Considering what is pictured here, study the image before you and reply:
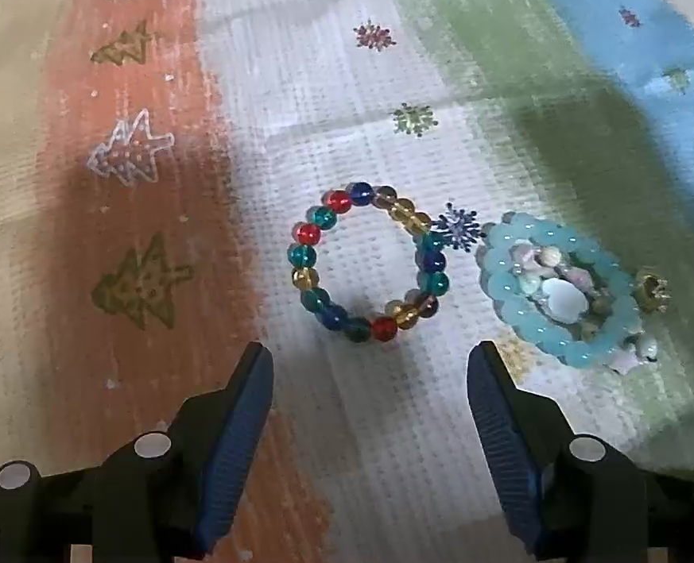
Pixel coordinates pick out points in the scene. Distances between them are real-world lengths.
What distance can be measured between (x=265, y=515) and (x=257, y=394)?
0.071 m

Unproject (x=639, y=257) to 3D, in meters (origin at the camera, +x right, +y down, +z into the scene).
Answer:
(0.140, -0.009, 0.204)

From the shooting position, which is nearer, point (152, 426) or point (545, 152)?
point (152, 426)

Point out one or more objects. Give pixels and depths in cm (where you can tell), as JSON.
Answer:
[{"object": "striped bedspread", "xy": [44, 189], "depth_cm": 19.5}, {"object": "multicoloured bead bracelet", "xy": [370, 264]}]

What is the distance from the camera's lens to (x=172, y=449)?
7.9 centimetres

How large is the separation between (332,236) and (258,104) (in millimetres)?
76

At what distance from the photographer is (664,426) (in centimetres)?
17.7

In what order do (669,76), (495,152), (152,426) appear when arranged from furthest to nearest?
(669,76) → (495,152) → (152,426)

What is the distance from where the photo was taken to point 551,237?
0.202 metres

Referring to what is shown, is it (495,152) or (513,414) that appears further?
(495,152)

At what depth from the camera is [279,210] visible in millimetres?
199

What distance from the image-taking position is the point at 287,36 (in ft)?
0.764

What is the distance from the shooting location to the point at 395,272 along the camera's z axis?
19.4 cm

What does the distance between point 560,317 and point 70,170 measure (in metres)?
0.228

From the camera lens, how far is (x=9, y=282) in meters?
0.179

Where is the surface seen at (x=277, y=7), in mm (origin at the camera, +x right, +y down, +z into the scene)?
(-40, -152, 241)

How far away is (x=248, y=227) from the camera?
19.5cm

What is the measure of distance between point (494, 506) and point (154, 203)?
182 millimetres
